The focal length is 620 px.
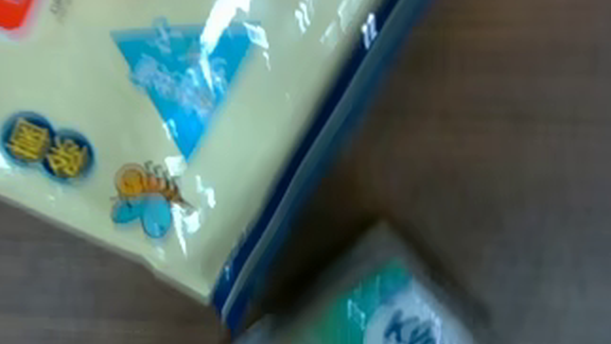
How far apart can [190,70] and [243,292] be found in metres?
0.070

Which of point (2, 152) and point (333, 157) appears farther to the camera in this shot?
point (333, 157)

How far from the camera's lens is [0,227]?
0.162 meters

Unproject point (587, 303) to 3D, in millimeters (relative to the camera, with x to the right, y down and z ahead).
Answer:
(76, 36, 178)

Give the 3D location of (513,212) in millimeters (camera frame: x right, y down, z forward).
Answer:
(53, 11, 167)

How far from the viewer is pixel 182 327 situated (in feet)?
0.577

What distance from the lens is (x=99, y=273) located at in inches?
6.63

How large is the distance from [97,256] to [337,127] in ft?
0.247

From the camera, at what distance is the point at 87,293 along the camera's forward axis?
0.170 metres

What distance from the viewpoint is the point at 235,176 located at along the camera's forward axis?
0.139m

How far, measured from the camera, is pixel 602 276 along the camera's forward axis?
0.574 ft

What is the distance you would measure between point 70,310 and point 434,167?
0.360ft

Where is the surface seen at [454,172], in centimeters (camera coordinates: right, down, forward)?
(3.7, 0.0, 16.2)

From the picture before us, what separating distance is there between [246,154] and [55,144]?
42 mm

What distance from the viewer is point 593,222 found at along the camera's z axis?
16.9 cm

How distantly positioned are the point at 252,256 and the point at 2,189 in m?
0.065

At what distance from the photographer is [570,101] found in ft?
0.516

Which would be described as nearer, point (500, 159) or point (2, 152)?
point (2, 152)

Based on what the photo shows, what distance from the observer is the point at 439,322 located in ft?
0.467

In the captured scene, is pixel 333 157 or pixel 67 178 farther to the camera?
pixel 333 157

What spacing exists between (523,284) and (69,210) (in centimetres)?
12.1
